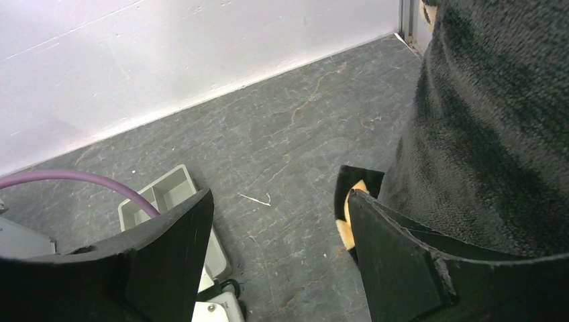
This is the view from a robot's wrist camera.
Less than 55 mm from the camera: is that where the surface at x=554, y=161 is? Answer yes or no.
No.
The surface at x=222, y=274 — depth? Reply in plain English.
Along the camera's viewing axis, the surface at x=222, y=274 is 399 mm out.
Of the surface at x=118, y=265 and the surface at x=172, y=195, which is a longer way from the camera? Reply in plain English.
As for the surface at x=118, y=265 and the surface at x=172, y=195, the farther away is the surface at x=172, y=195.
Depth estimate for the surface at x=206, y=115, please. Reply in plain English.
The depth at the surface at x=206, y=115 is 664 mm.
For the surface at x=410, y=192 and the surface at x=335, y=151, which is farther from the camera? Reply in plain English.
Depth comparison of the surface at x=410, y=192 and the surface at x=335, y=151: the farther is the surface at x=335, y=151.
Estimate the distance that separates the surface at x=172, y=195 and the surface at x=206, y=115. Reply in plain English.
Measured point to point, the surface at x=172, y=195 and the surface at x=206, y=115 are 208 mm apart.
